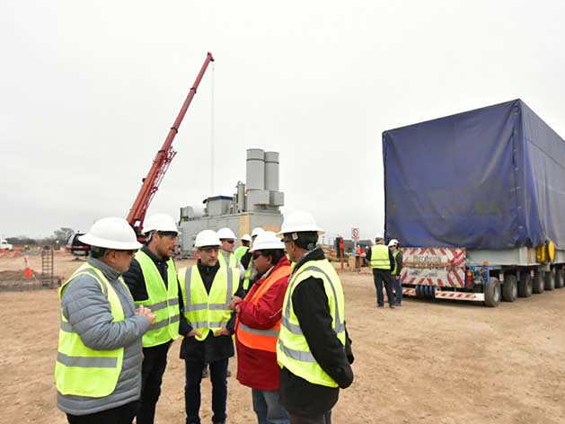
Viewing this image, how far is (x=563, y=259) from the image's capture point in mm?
11858

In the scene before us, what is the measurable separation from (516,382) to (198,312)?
3.83 meters

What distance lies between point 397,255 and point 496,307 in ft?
8.98

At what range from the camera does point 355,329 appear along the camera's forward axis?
6.90 metres

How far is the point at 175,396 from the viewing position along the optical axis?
4.00 m

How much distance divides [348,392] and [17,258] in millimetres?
41088

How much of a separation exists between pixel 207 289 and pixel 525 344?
544 centimetres

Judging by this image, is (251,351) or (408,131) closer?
(251,351)

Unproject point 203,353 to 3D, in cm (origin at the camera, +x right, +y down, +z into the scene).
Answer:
(-67, 120, 311)

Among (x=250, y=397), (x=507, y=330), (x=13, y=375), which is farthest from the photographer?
(x=507, y=330)

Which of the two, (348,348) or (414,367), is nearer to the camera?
(348,348)

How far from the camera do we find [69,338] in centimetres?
187

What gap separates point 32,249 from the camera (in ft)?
173

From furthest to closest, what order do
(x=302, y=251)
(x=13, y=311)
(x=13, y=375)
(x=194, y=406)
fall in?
(x=13, y=311)
(x=13, y=375)
(x=194, y=406)
(x=302, y=251)

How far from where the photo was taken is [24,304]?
9.86 metres

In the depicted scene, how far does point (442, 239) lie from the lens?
30.6 feet

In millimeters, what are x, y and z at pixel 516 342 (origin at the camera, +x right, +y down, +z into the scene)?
(3814, 2136, 5921)

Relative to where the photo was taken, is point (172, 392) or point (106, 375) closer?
point (106, 375)

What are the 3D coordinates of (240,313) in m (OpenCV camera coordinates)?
(-0.30, 0.71, 2.59)

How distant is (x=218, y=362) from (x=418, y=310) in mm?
6899

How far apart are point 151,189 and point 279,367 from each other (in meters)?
21.8

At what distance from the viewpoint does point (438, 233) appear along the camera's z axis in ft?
30.8

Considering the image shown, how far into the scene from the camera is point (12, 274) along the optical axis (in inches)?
678
